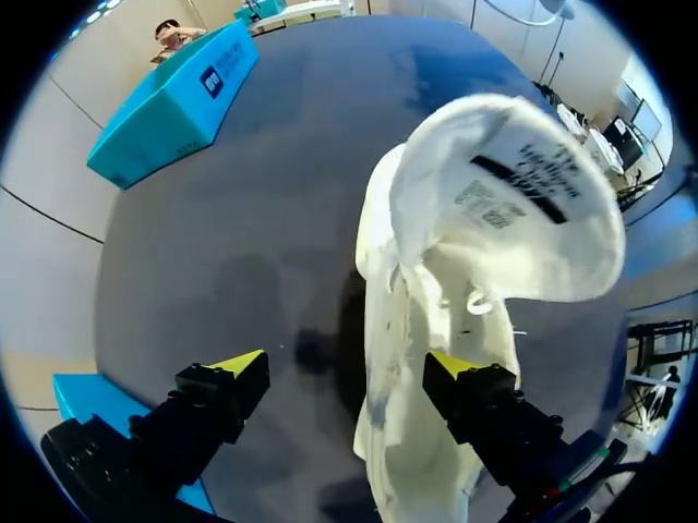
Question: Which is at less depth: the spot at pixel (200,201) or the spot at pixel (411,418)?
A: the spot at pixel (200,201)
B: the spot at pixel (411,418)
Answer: B

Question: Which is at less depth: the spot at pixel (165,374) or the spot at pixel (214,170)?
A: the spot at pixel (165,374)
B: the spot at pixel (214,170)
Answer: A

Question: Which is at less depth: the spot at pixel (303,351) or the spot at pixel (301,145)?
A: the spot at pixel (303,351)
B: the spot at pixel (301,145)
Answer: A

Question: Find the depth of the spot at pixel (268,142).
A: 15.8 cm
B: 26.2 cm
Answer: B

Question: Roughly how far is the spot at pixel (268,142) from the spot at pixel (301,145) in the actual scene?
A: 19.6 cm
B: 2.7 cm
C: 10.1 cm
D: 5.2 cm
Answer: D

